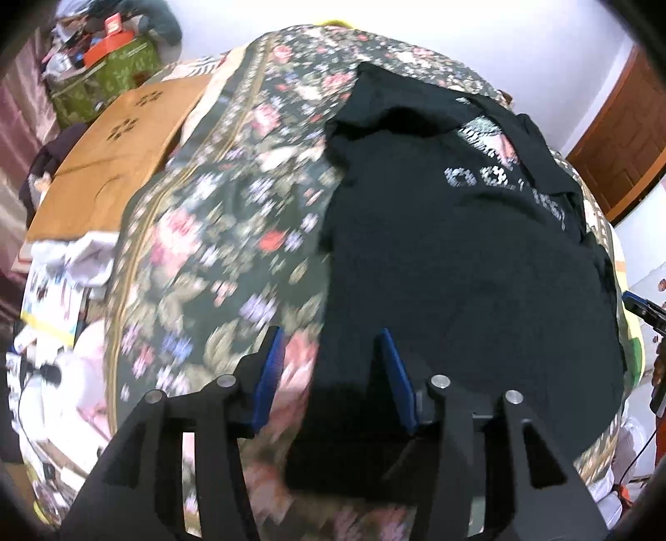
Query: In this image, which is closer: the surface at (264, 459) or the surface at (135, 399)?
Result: The surface at (264, 459).
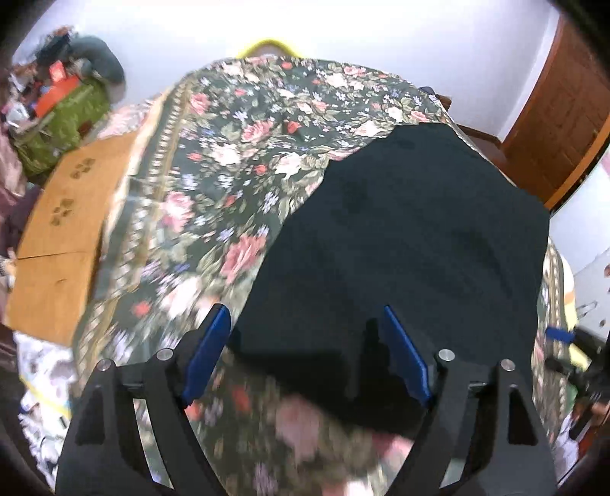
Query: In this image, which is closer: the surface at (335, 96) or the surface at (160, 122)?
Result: The surface at (160, 122).
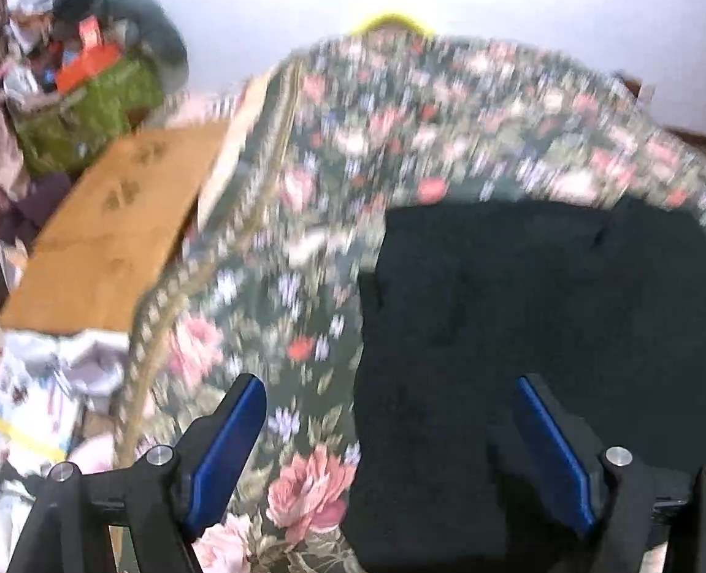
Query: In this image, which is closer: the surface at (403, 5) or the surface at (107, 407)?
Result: The surface at (107, 407).
